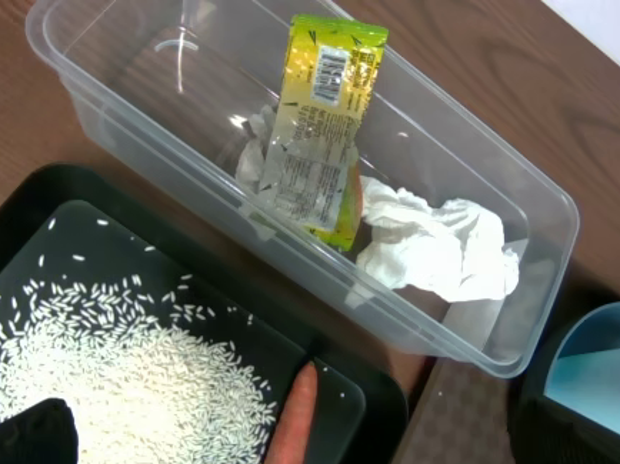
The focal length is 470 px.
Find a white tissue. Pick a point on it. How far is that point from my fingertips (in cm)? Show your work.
Where the fingertips would meet: pixel (286, 421), depth ~ 9.5 cm
White tissue: pixel (435, 250), depth ~ 30.6 cm
Ahead = object depth - fingertip depth = 30.6 - 9.5 = 21.1 cm
Right of the fingertips ~ 9.6 cm
Down from the fingertips ~ -3.8 cm
Straight-line distance = sqrt(ahead**2 + right**2 + down**2) = sqrt(21.1**2 + 9.6**2 + (-3.8)**2) = 23.5 cm
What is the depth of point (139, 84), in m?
0.324
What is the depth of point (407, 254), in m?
0.303
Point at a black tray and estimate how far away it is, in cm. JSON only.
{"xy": [66, 194], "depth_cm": 28.7}
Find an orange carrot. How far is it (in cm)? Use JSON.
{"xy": [285, 443], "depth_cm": 28.9}
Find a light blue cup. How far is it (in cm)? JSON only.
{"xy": [593, 390], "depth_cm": 31.7}
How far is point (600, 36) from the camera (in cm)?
47.4
